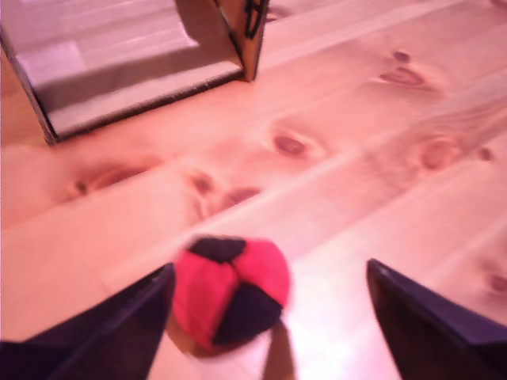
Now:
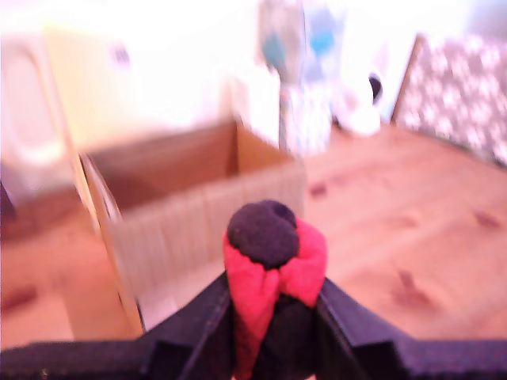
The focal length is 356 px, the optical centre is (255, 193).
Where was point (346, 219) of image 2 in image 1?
out of view
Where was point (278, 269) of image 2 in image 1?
moved
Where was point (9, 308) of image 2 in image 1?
out of view
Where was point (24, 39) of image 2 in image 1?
out of view
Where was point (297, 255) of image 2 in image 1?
moved
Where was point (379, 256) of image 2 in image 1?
[370, 34]
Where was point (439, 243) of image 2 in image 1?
[443, 23]
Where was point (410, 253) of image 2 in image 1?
[408, 33]
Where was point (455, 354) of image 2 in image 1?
on the gripper
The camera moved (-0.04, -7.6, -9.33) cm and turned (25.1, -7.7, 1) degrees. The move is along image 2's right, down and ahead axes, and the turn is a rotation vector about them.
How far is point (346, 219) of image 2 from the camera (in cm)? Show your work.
Match in image 1: out of view, so can't triangulate
Depth by eye ≈ 50.5 cm
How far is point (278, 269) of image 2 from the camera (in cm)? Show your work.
Match in image 1: it moved, so can't triangulate
Depth by eye ≈ 9.5 cm
